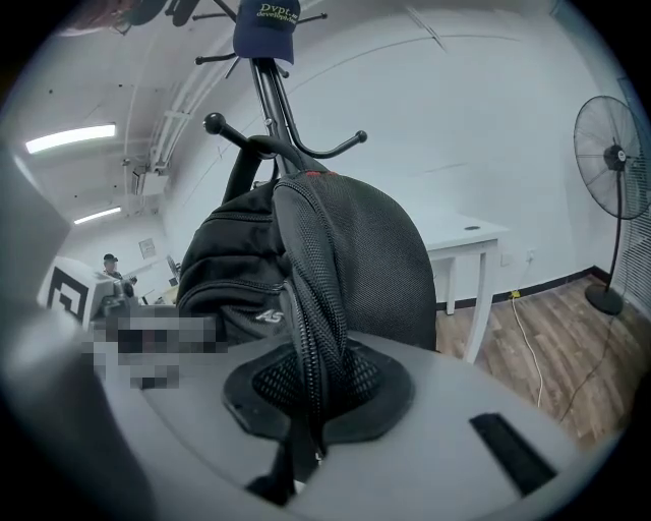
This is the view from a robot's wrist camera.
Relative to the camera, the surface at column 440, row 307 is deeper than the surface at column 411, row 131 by 256 mm.
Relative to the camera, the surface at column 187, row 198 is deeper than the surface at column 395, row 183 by 1241 mm.
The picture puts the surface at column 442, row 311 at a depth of 1009 mm.
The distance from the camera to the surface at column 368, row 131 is 878 mm.
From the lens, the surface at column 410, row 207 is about 945 mm away.
